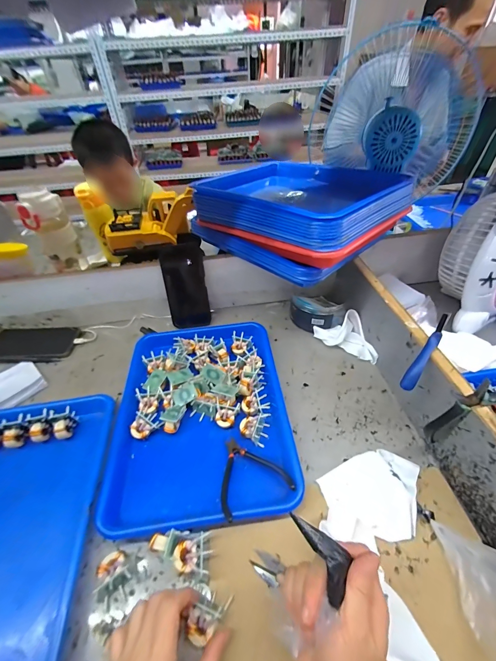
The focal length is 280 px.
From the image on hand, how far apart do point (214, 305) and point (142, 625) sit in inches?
19.06

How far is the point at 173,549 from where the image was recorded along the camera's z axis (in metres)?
0.305

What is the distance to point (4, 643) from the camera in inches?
11.02

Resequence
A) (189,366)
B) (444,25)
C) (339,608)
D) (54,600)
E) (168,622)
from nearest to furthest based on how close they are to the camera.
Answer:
1. (339,608)
2. (168,622)
3. (54,600)
4. (189,366)
5. (444,25)

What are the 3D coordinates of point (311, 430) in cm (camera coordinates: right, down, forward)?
(9.7, 15.2, 42.5)

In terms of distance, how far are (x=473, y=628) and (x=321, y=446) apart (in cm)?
20.9

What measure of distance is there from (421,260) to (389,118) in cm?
28.9

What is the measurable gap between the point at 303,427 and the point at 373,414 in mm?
115

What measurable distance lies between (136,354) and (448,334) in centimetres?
58.1

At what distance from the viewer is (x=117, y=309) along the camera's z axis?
0.619 metres

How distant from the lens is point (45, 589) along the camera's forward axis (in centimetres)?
30.4

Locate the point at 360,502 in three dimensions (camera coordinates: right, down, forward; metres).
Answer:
(0.139, 0.214, 0.347)

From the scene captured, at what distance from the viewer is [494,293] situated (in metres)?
0.477

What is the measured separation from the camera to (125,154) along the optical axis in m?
0.892

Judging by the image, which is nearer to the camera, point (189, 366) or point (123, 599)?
point (123, 599)

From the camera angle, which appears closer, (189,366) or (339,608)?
(339,608)

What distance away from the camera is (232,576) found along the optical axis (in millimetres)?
310

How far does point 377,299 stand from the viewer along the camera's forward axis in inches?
18.42

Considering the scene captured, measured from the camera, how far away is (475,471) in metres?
0.313

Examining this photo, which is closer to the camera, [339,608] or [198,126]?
[339,608]

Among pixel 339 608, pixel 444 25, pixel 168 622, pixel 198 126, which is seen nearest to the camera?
pixel 339 608

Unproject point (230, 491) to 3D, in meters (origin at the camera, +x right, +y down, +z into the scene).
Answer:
(-0.023, 0.215, 0.373)

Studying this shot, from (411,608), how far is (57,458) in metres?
0.479
